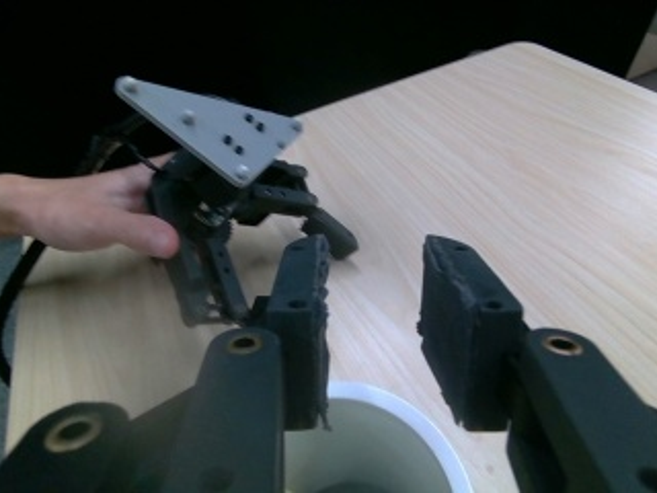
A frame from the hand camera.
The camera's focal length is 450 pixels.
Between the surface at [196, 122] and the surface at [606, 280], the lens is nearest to the surface at [196, 122].
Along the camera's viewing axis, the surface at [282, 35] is 790 mm out.
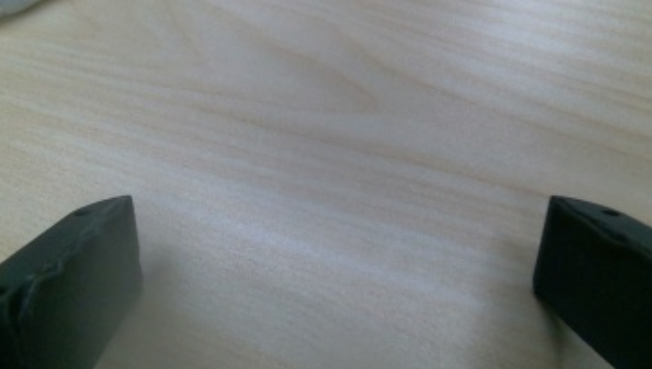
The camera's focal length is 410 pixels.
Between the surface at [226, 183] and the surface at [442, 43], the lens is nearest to the surface at [226, 183].
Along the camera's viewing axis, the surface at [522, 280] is 101 mm out.
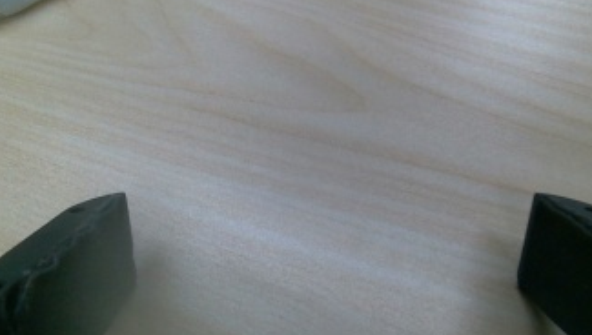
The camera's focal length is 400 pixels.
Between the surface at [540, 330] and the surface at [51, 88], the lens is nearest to the surface at [540, 330].
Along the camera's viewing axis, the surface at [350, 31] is 137 mm out.
